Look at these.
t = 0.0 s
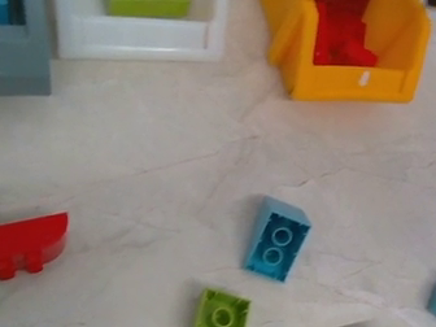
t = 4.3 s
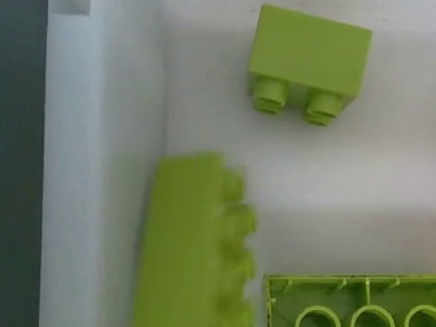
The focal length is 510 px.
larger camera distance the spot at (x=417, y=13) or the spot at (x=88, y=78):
The spot at (x=417, y=13).
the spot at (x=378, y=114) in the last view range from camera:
17 cm.
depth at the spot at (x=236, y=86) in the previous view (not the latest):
44 cm.
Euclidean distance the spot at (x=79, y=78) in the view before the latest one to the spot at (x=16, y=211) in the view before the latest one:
11 cm.
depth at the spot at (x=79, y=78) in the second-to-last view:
40 cm.
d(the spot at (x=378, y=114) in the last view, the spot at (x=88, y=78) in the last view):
10 cm.
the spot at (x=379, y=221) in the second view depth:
17 cm.
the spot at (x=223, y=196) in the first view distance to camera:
38 cm.
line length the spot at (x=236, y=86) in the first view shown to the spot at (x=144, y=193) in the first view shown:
13 cm.
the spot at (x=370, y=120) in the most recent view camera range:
17 cm.
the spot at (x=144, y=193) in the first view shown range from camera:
37 cm.
